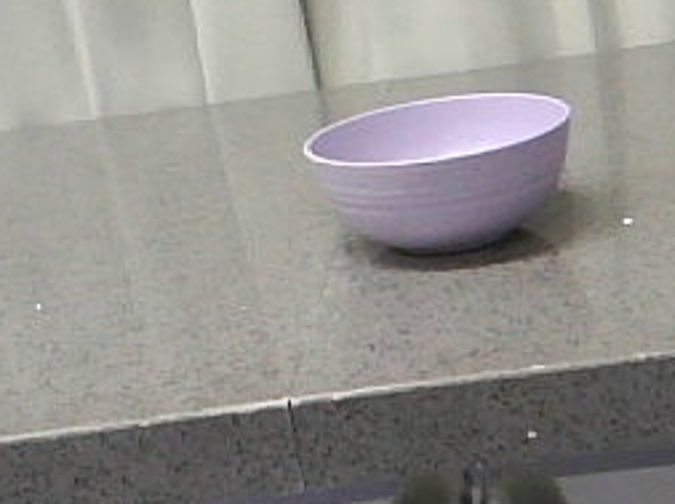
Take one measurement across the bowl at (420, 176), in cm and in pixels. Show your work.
Physical size ≈ 11.5 cm
Endpoints: (323, 189), (564, 159)
Apparent size = √((564 − 323)² + (189 − 159)²) = 243 px
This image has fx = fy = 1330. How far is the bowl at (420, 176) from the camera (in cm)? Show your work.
Depth = focal length × physical size ÷ apparent size = 1330 × 11.5 ÷ 243 = 62.9 cm
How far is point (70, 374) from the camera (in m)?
0.567
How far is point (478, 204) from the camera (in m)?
0.607
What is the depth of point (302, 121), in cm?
100.0
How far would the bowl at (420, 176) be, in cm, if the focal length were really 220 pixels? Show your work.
Depth = focal length × physical size ÷ apparent size = 220 × 11.5 ÷ 243 = 10.4 cm
